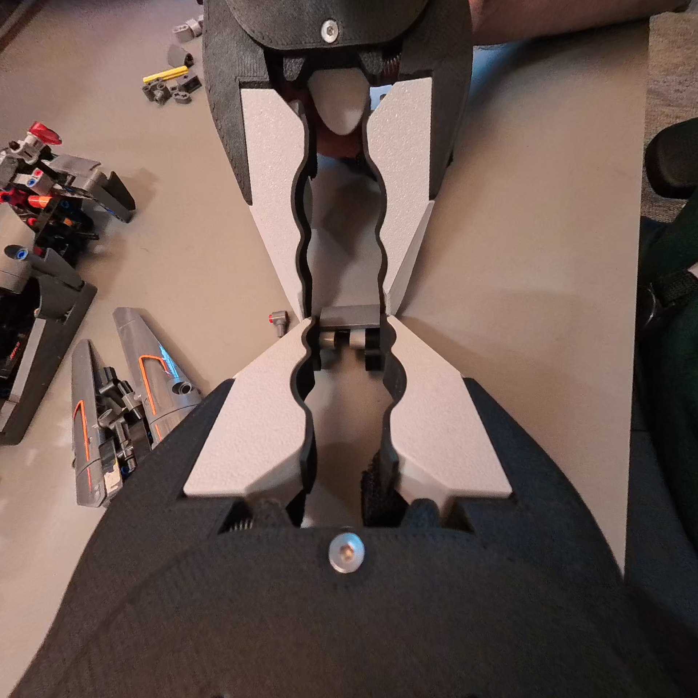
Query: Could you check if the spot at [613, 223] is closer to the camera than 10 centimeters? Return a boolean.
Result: false
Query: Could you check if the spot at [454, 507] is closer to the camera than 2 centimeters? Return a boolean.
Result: false
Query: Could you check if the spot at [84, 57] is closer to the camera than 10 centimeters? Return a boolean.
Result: false
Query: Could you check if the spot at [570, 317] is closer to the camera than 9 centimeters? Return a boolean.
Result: false
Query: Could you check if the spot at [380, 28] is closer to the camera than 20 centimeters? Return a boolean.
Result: true
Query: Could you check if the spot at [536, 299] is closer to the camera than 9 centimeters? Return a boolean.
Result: false
